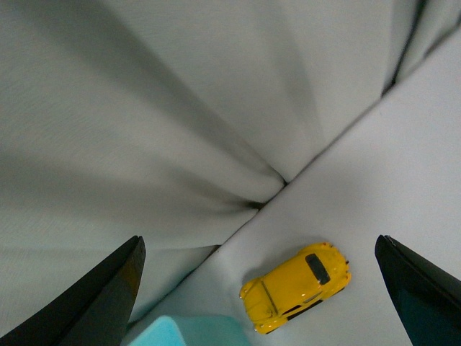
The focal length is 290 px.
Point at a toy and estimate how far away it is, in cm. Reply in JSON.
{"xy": [297, 286], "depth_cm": 23.8}
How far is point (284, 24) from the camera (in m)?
0.13
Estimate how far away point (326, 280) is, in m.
0.23
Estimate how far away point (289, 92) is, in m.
0.17
